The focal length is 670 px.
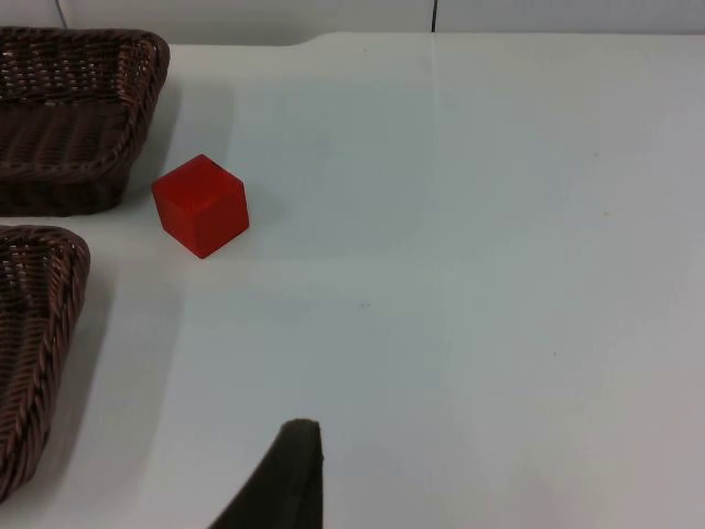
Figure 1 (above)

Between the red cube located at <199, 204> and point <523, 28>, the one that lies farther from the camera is point <523, 28>.
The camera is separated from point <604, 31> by 725 millimeters.
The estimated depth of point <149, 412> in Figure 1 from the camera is 431 millimeters.
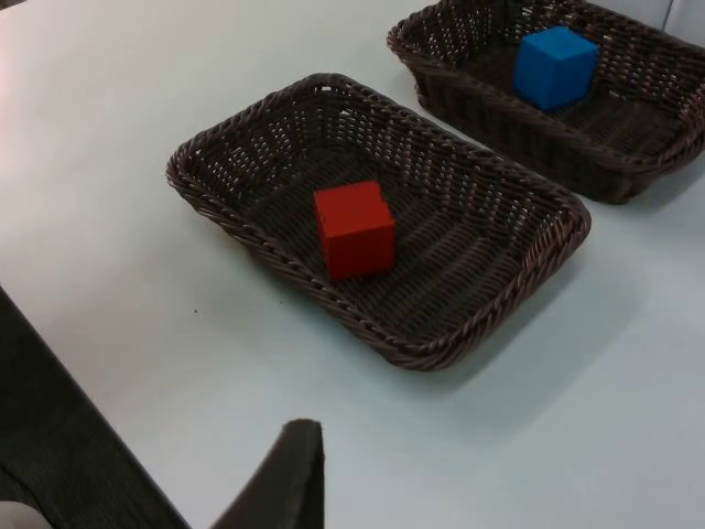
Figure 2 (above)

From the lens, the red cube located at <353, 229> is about 473 millimeters away.
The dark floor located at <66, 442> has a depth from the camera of 1282 millimeters.
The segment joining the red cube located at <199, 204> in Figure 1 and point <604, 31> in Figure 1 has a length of 496 millimeters.
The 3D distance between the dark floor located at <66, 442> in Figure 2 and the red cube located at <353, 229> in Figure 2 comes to 1029 millimeters.
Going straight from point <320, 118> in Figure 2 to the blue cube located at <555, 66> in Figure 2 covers 213 millimeters.
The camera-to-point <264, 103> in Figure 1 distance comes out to 646 millimeters.
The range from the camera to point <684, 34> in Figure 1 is 724 millimeters.
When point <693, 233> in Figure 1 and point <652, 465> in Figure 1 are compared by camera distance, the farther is point <693, 233> in Figure 1.
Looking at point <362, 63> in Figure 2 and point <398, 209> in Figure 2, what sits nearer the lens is point <398, 209> in Figure 2.
